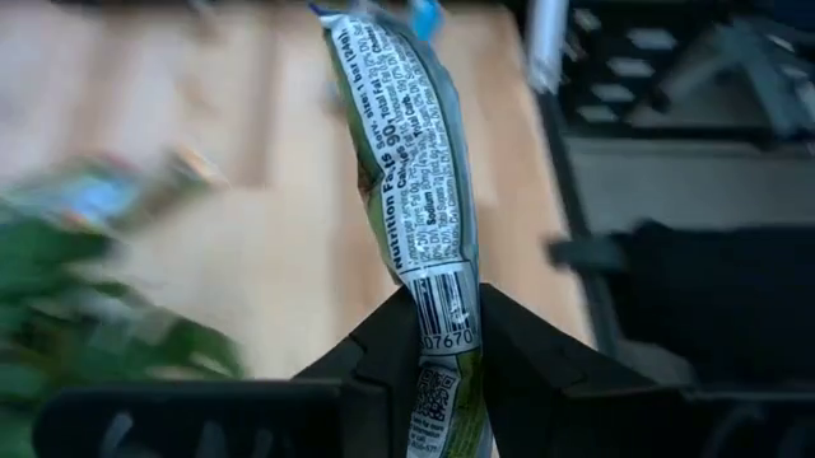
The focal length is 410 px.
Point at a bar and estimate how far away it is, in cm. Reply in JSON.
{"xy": [443, 333], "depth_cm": 8.8}
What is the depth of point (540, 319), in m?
0.083
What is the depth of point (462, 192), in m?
0.095
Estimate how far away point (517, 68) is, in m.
0.393
